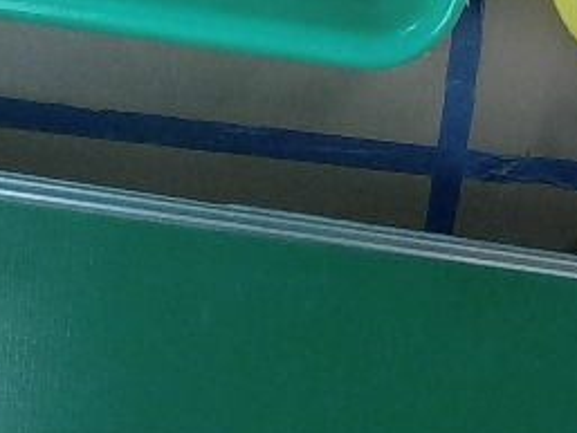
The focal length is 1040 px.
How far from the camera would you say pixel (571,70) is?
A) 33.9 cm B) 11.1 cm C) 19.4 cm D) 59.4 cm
A)
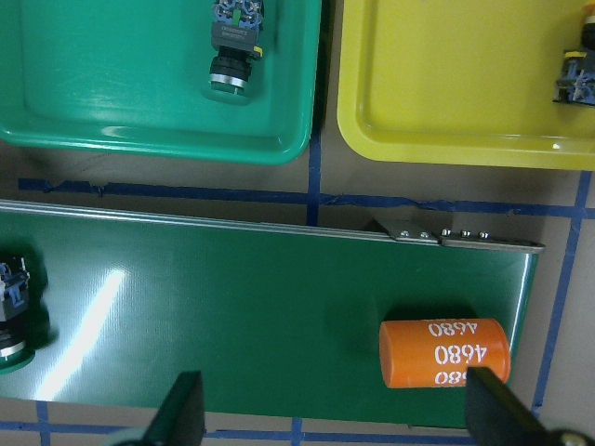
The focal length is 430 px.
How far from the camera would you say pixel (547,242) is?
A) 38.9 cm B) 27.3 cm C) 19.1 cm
A)
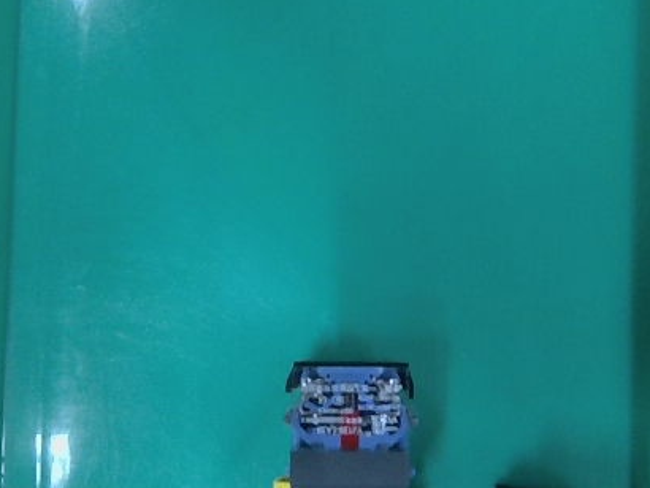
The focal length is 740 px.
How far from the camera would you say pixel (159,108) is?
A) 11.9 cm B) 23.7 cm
B)
